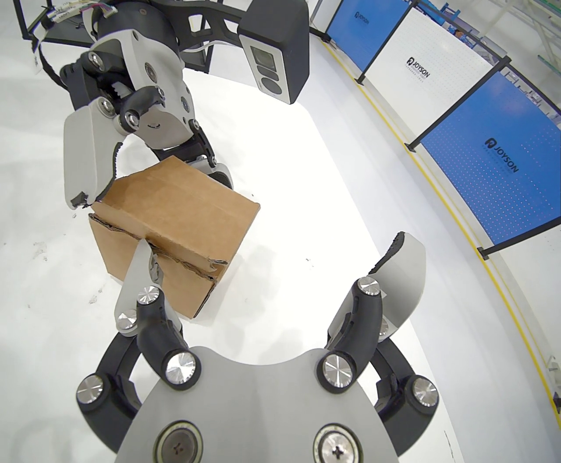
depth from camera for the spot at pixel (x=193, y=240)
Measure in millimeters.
Approx. 109 millimeters
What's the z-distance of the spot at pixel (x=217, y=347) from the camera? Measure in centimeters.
Approx. 18.7 centimeters
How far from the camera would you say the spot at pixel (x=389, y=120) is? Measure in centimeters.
Approx. 262.0 centimeters
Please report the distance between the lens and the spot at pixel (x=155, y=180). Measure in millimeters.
Approx. 126 millimeters
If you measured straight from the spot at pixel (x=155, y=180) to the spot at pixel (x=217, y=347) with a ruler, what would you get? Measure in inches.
Approx. 5.9 inches
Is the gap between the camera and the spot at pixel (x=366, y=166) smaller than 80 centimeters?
No
